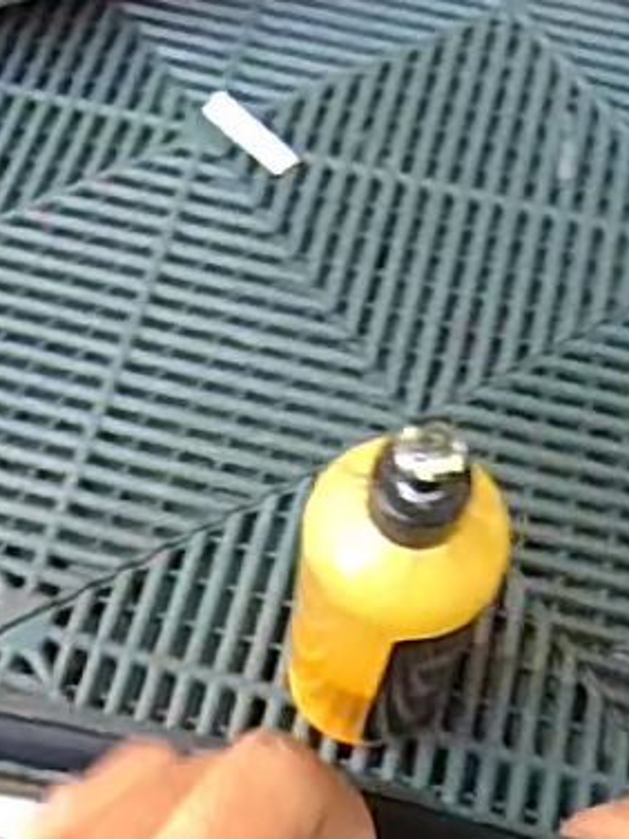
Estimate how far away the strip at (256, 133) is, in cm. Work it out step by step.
Edges: (207, 98), (290, 170)
Actual size ≈ 5.8 cm
Size in pixels = √((290 − 207)² + (170 − 98)²) = 110 px
Focal length ≈ 1240 px
Distance = focal length × actual size / size in pixels = 1240 × 5.8 / 110 = 65.4 cm
